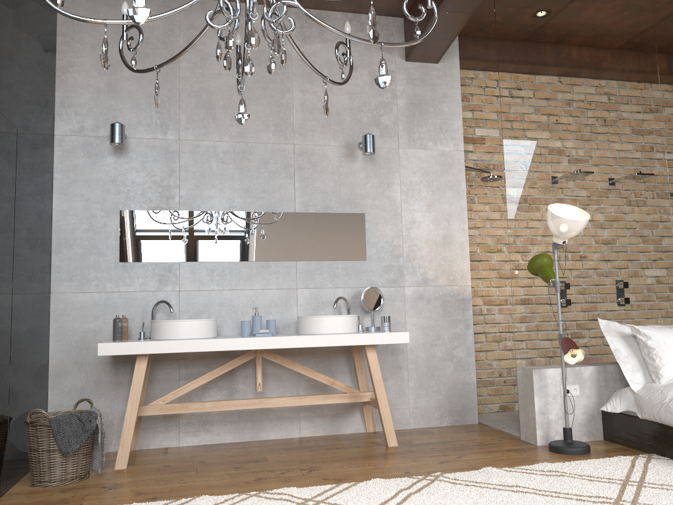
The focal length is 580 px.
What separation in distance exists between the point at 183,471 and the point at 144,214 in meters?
1.83

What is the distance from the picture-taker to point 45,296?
155 inches

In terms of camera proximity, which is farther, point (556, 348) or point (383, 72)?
point (556, 348)

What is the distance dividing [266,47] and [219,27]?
2.57 meters

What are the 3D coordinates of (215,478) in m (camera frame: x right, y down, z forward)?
(-0.68, 1.27, 3.28)

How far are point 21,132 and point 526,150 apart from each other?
3366 mm

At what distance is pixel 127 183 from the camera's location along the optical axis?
4247mm

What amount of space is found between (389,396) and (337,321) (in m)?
0.91

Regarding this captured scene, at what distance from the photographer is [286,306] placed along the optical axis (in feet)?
14.5

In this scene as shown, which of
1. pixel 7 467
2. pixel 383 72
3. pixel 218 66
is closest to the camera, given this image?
pixel 383 72

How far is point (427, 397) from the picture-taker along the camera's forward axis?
15.0ft

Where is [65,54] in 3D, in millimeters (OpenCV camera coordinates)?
(-1976, -1440, 4249)

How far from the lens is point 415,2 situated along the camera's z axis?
4.62 metres

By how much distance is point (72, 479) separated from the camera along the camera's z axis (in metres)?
3.25

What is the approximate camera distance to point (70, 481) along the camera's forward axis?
3.24 meters

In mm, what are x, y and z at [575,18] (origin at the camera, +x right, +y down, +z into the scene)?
(1857, -1816, 4531)

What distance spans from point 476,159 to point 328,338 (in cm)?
247

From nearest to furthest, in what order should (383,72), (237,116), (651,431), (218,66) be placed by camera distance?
(383,72) < (237,116) < (651,431) < (218,66)

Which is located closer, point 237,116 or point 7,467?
point 237,116

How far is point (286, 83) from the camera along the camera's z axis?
4605mm

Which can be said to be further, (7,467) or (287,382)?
(287,382)

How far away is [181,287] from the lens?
4.25m

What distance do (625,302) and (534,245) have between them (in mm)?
842
